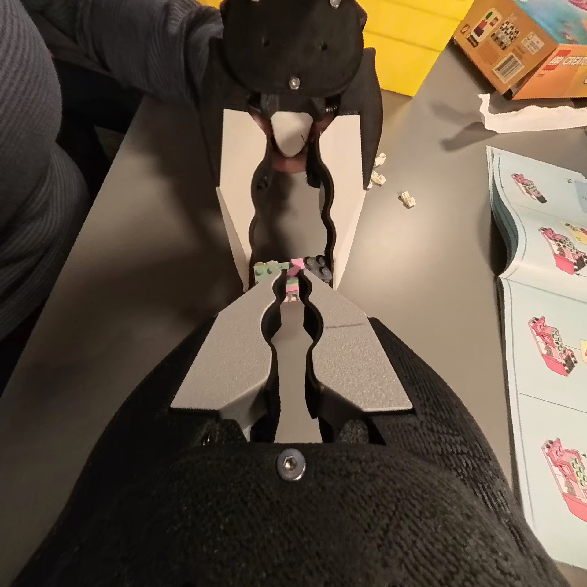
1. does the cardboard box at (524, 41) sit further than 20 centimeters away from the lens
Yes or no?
yes
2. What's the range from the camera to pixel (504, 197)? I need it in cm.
From the lens, pixel (504, 197) is about 25.9 centimeters away.
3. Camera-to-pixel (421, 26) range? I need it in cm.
Looking through the camera, pixel (421, 26) is about 25.8 centimeters away.
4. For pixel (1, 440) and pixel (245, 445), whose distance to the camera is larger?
Between pixel (1, 440) and pixel (245, 445), the more distant from the lens is pixel (1, 440).
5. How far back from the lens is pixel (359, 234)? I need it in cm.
The camera sees pixel (359, 234) at a depth of 23.0 centimeters.
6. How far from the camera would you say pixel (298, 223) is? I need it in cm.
Pixel (298, 223) has a depth from the camera of 22.6 centimeters.
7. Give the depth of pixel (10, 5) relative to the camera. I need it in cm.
From where the picture was taken, pixel (10, 5) is about 15.6 centimeters away.
